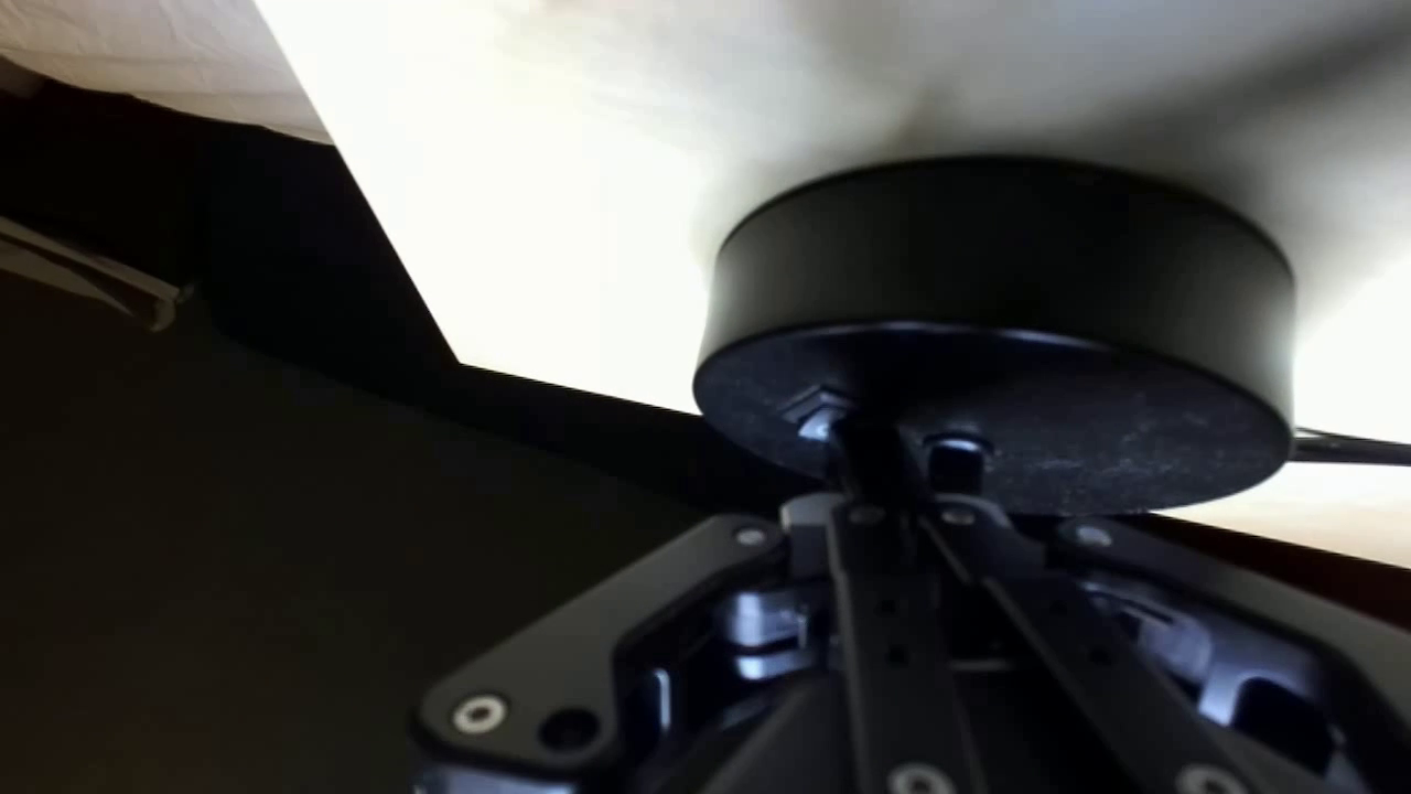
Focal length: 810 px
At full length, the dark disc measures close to 101 millimeters.
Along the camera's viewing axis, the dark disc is 122 millimeters out.
